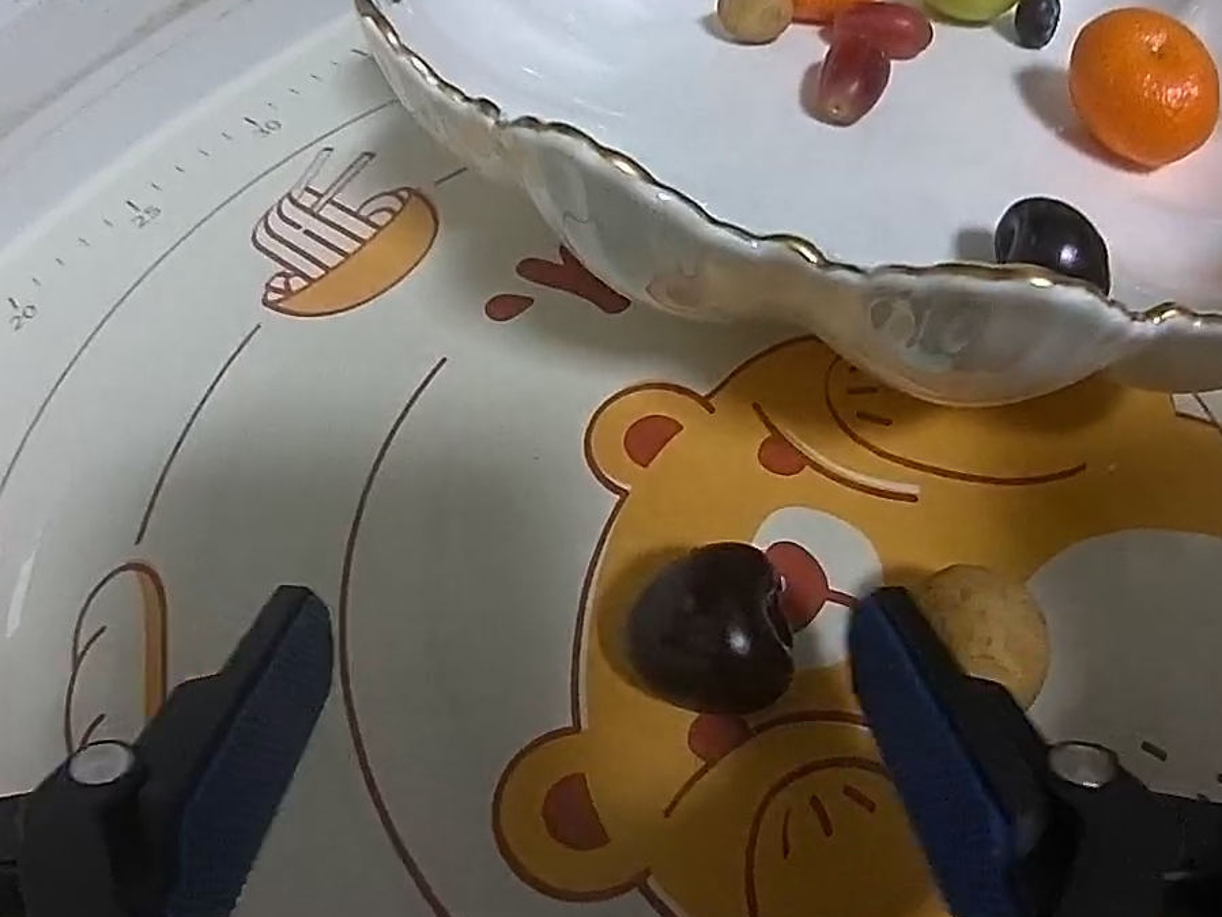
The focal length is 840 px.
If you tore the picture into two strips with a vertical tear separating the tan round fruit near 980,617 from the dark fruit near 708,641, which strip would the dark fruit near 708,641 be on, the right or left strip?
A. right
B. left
B
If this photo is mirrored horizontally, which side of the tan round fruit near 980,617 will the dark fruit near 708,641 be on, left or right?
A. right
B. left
A
